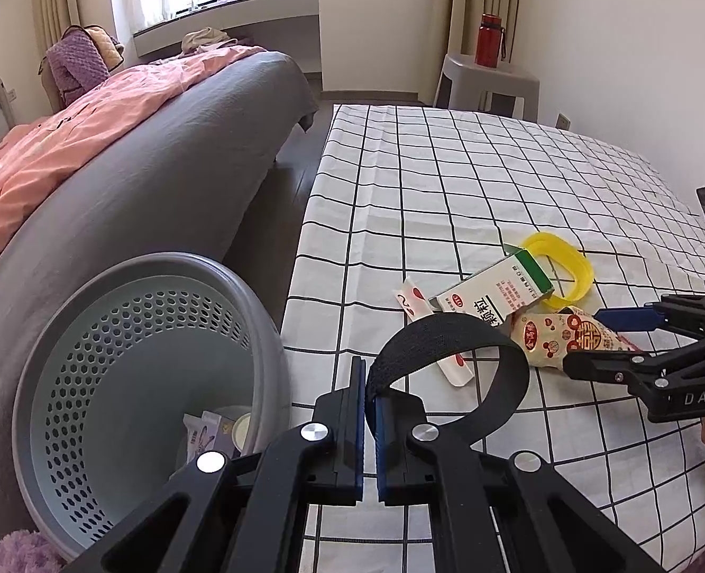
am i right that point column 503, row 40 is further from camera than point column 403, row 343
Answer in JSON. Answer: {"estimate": true}
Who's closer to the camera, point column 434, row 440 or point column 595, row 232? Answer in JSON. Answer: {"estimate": "point column 434, row 440"}
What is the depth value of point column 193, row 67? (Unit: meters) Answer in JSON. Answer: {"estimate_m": 0.626}
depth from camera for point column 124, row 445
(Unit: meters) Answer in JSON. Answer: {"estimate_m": 0.275}
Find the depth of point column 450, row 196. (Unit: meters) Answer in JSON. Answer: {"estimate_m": 0.325}
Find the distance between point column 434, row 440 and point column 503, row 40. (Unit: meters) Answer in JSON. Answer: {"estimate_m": 1.928}
